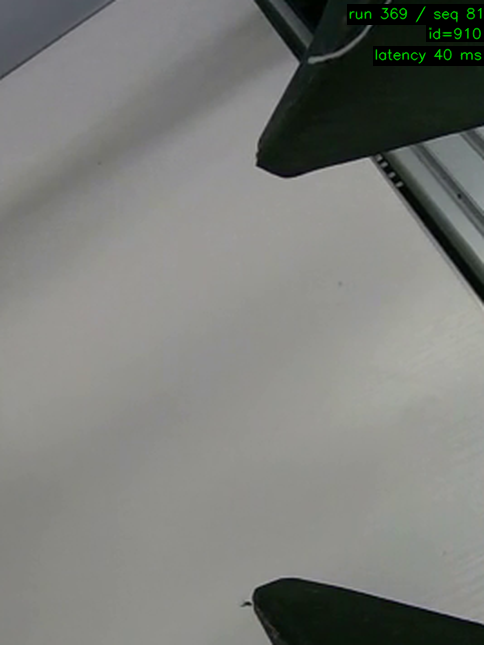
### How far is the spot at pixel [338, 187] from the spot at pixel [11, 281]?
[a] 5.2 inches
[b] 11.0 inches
[b]

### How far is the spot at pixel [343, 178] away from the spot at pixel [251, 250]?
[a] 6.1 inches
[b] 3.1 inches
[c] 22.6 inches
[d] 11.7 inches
[b]

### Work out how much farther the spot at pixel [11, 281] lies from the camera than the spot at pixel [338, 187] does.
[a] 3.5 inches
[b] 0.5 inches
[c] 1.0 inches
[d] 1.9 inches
[a]

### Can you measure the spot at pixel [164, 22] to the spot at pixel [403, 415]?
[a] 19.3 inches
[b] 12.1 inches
[a]

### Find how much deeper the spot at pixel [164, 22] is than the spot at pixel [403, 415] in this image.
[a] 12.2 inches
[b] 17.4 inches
[a]

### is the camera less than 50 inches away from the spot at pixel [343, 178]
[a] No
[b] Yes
[b]

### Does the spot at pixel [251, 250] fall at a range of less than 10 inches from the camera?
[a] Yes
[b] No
[b]

